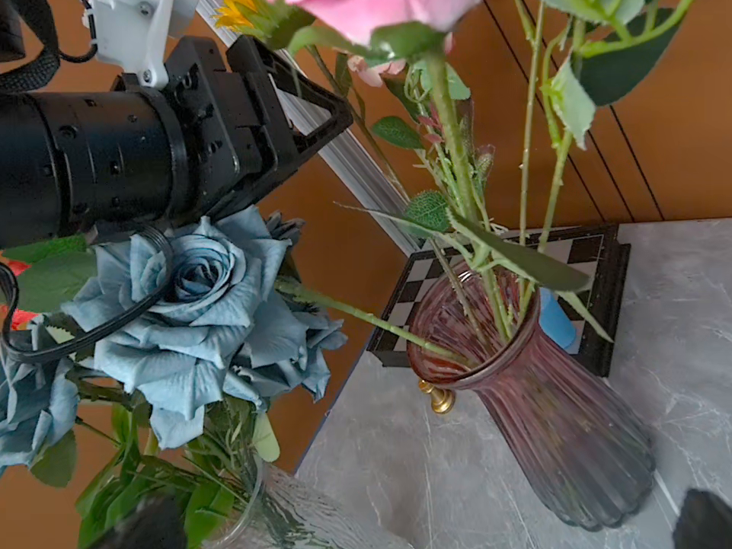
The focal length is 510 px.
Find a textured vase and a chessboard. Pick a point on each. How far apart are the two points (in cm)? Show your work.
Textured vase: pixel (579, 440), depth ≈ 35.4 cm
Chessboard: pixel (589, 247), depth ≈ 56.7 cm
Difference in the image plane ≈ 13.9 cm
Depth difference = 56.7 - 35.4 = 21.3 cm
Total distance = sqrt(difference in the image plane^2 + depth difference^2) = sqrt(13.9^2 + 21.3^2) = 25.4 cm
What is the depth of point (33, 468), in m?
0.30
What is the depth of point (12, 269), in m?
0.23
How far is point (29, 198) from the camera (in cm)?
18.4
